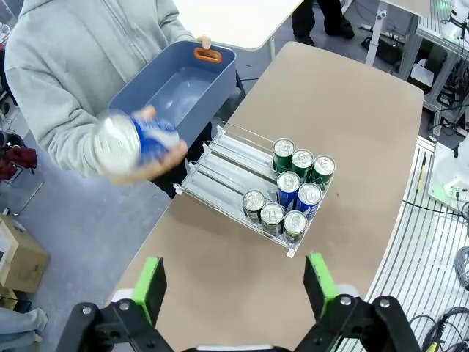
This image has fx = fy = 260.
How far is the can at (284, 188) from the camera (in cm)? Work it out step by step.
True size ~ 4.2 cm
Edges: (278, 187), (296, 192)
Apparent size = sqrt((296 - 278)**2 + (192 - 187)**2) = 19 px
Distance = focal length * true size / apparent size = 260 * 4.2 / 19 = 57.5 cm
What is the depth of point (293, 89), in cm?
86.9
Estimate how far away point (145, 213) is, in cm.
174.3
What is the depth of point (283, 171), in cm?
67.7
